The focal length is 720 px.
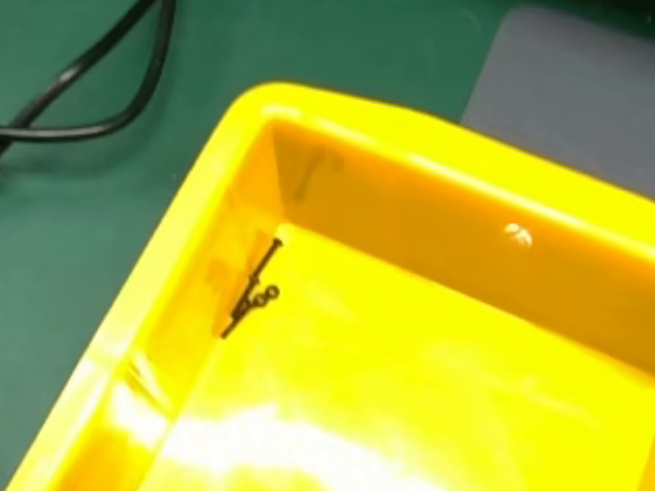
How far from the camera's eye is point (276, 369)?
21.5 cm

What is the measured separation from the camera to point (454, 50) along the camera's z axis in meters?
0.270

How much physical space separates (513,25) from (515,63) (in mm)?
17

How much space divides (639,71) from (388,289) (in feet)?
0.407

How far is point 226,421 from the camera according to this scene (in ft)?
0.684

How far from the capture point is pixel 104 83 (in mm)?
264

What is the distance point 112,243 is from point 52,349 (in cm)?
4.0

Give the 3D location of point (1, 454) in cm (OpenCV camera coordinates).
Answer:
(-9.8, 6.3, 20.9)

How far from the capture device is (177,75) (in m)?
0.266

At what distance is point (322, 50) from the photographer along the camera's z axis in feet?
0.889

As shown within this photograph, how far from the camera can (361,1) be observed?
0.920 feet

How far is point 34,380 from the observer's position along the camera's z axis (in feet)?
0.719

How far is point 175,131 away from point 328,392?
0.359ft

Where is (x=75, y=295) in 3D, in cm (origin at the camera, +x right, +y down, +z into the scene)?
(-8.2, 1.6, 23.1)

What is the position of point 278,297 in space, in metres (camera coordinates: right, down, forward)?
(-0.015, 0.016, 0.224)

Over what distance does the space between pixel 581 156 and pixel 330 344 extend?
0.109 m

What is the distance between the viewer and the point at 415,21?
0.906 feet
